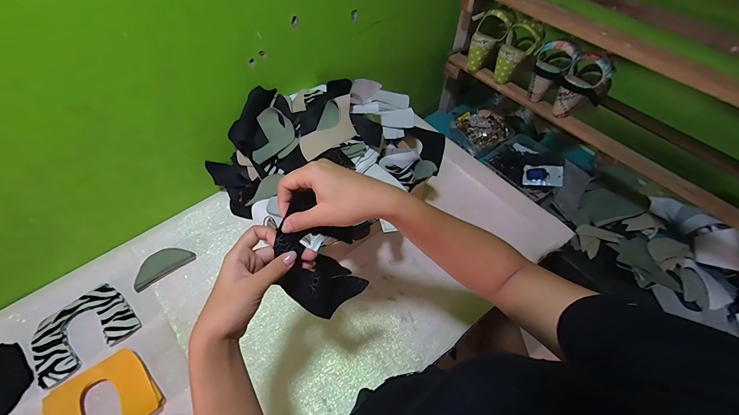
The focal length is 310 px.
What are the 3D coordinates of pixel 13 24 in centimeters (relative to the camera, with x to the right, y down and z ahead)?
(-43.1, -22.1, 37.6)

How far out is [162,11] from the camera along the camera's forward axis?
0.47 metres

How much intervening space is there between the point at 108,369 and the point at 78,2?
1.860 ft

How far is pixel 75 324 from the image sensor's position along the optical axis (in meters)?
0.57

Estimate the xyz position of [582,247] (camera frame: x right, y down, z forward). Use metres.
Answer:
(0.558, 0.105, 0.816)

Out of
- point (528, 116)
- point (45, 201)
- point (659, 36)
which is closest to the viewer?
point (45, 201)

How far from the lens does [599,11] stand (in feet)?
2.41

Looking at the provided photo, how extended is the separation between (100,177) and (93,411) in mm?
395

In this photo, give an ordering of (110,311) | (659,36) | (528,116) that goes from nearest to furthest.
(110,311) → (659,36) → (528,116)

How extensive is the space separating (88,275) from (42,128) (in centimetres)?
31.7

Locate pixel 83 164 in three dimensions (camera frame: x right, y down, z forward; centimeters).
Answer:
(-49.1, -7.3, 53.5)

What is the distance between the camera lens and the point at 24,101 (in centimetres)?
42.8

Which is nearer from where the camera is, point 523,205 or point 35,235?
point 35,235

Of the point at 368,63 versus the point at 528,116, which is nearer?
the point at 368,63

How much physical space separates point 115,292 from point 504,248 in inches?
28.10

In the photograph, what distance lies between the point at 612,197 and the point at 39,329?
1361mm

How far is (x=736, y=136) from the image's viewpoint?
2.471 ft

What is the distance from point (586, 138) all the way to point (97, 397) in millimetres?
1107

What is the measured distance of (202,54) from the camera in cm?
54.4

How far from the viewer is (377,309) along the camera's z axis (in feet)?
2.02

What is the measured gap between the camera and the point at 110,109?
50.5cm

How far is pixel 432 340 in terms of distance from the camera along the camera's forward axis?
0.58 m

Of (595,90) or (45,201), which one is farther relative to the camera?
(595,90)
